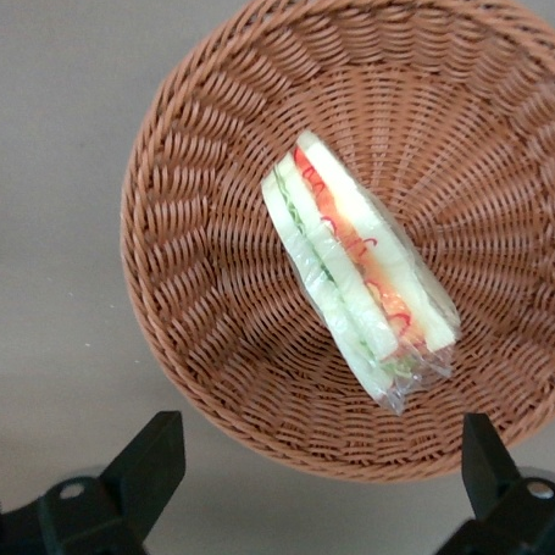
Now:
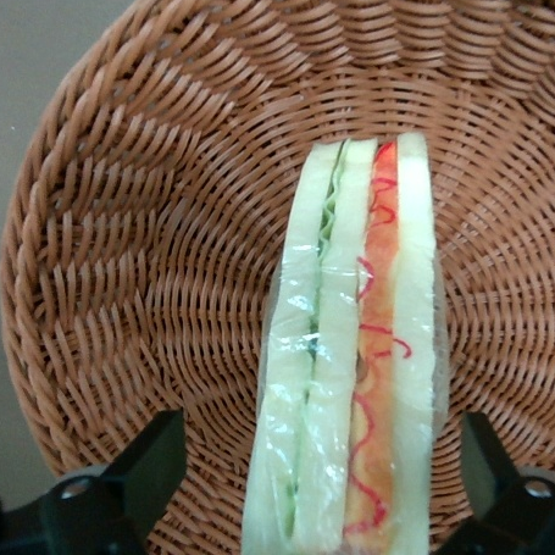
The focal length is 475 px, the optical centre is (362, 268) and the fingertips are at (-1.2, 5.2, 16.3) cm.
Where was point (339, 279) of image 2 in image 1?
[319, 235]
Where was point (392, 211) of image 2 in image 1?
[320, 182]
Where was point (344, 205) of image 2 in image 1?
[297, 199]
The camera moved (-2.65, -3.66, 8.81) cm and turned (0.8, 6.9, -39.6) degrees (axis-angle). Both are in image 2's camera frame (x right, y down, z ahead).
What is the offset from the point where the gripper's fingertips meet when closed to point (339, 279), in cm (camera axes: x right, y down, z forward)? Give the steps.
In image 1: (319, 235)
Lens distortion: small
Without the rotation = (319, 235) rotated by (-0.8, -6.9, 39.6) degrees = (294, 201)
Disparity in y = 201 - 279 = -78 px
Pixels from centre = 201 - 268 = -67 px
Depth = (focal length · move down - pixels from centre · move ahead) / disparity = (475 · (-3.66) - (-67) · 8.81) / (-78) = (-1738.5 - (-590.27)) / (-78) = -1148.23 / (-78) = 14.7 cm
Right of the camera = (x - centre x) · depth / focal length = (339 - 362) · 14.7 / 475 = -0.7 cm
Down from the camera = (y - centre y) · depth / focal length = (279 - 268) · 14.7 / 475 = 0.3 cm
From the fingertips = (right, down, depth) - fingertips = (-0.7, 0.3, 14.7) - (-1.2, 5.2, 16.3) = (0.5, -4.9, -1.6) cm
Would the fingertips close on that exact spot? no
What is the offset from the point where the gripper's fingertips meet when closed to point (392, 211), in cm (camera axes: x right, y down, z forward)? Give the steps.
In image 1: (320, 182)
Lens distortion: small
Without the rotation = (320, 182) rotated by (-0.8, -6.9, 39.6) degrees = (329, 161)
Disparity in x = 329 - 392 = -63 px
Pixels from centre = 329 - 362 = -33 px
Depth = (focal length · move right - pixels from centre · move ahead) / disparity = (475 · (-2.65) - (-33) · 8.81) / (-63) = (-1258.75 - (-290.73)) / (-63) = -968.02 / (-63) = 15.4 cm
Right of the camera = (x - centre x) · depth / focal length = (392 - 362) · 15.4 / 475 = 1.0 cm
Down from the camera = (y - centre y) · depth / focal length = (211 - 268) · 15.4 / 475 = -1.8 cm
From the fingertips = (right, down, depth) - fingertips = (1.0, -1.8, 15.4) - (-1.2, 5.2, 16.3) = (2.2, -7.0, -0.9) cm
Would the fingertips close on that exact spot? no
